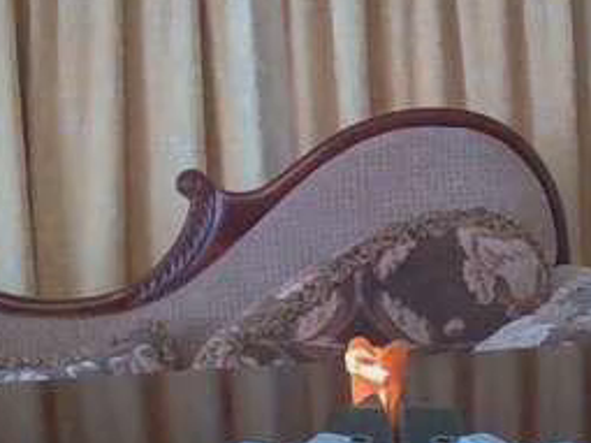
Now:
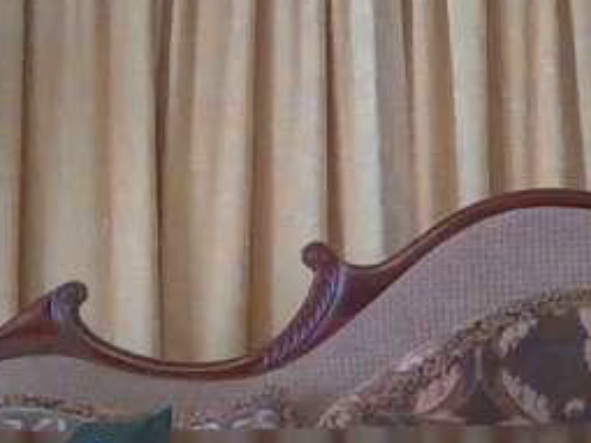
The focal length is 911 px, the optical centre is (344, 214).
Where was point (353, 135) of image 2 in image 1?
[228, 57]
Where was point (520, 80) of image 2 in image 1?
out of view
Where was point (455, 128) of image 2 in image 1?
[334, 48]
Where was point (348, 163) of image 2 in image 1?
[225, 86]
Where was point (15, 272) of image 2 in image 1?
out of view
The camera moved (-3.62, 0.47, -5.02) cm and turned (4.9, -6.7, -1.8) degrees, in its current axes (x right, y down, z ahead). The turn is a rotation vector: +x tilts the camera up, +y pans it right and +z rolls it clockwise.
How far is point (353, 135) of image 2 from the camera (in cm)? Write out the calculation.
In image 1: (228, 57)
Lens distortion: small
Corrected for the turn = (228, 57) rotated by (-4.9, 6.7, 1.8) degrees = (340, 135)
Disparity in x = 340 - 353 = -13 px
Pixels from centre = 340 - 344 = -4 px
Depth = (focal length * move right - pixels from centre * move ahead) / disparity = (911 * (-3.62) - (-4) * (-5.02)) / (-13) = (-3297.82 - 20.08) / (-13) = -3317.9 / (-13) = 255.2 cm
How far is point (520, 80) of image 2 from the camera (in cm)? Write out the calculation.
In image 1: out of view, so can't triangulate
Estimated depth ~ 260.0 cm
